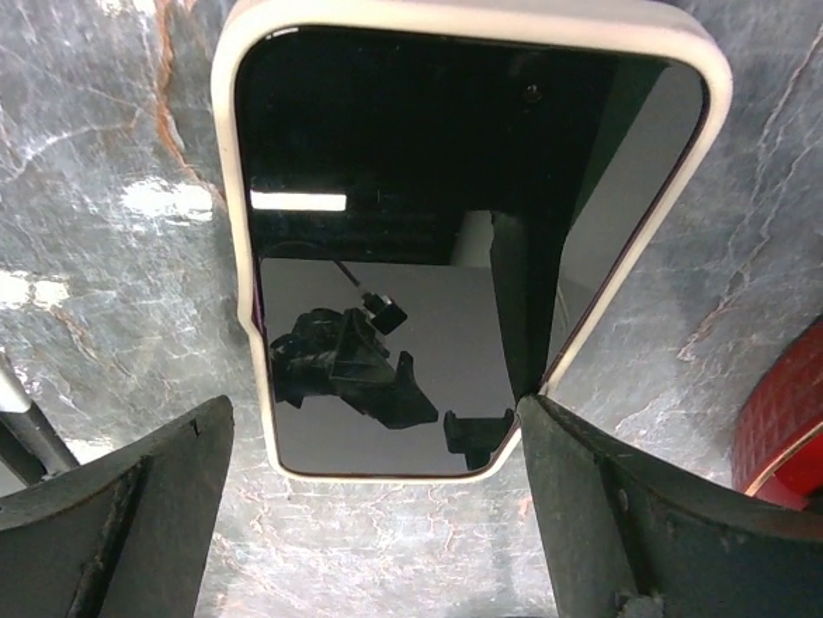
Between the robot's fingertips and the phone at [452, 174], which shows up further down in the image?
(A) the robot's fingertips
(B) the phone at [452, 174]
(A) the robot's fingertips
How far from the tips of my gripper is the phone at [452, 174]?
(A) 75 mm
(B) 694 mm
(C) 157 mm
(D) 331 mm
(A) 75 mm
